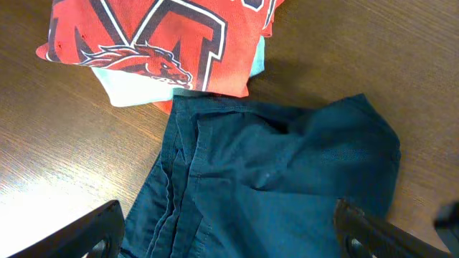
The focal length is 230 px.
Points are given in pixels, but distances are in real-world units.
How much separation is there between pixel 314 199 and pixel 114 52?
0.737 feet

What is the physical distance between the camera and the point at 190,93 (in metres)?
0.233

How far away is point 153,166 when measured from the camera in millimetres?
261

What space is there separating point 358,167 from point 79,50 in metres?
0.272

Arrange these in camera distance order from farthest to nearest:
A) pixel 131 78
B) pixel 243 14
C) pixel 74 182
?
pixel 74 182 → pixel 131 78 → pixel 243 14

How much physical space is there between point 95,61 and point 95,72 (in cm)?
6.8

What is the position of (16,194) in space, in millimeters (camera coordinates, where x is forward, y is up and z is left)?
(280, -79, 259)

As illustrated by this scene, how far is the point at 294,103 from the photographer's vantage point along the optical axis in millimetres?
288

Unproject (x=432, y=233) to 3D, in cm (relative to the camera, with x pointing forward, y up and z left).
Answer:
(26.9, -12.1, -23.6)

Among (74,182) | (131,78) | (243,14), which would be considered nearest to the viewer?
(243,14)

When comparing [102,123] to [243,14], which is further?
[102,123]

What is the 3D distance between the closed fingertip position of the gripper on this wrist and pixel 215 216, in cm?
15.4

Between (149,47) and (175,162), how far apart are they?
12.3 centimetres

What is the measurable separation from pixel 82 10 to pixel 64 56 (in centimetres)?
3.5

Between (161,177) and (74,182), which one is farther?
(74,182)

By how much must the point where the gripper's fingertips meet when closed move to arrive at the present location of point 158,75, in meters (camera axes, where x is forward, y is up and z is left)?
(0.094, 0.078, 0.058)

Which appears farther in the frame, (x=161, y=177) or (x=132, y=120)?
(x=132, y=120)

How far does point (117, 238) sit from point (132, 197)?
0.205 meters

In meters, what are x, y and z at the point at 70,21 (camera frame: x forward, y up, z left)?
(0.159, 0.075, 0.111)

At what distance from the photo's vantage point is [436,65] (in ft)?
0.953

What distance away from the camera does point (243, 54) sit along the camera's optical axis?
18.5 cm

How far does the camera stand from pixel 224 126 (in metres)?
0.243

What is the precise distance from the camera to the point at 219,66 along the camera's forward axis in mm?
190

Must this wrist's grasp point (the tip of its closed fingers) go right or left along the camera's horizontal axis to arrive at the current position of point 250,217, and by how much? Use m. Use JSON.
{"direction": "right", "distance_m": 0.022}

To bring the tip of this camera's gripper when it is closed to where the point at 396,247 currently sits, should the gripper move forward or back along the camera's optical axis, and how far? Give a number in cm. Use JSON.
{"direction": "back", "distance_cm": 3.5}

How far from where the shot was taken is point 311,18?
30.0cm

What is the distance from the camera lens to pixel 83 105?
291 millimetres
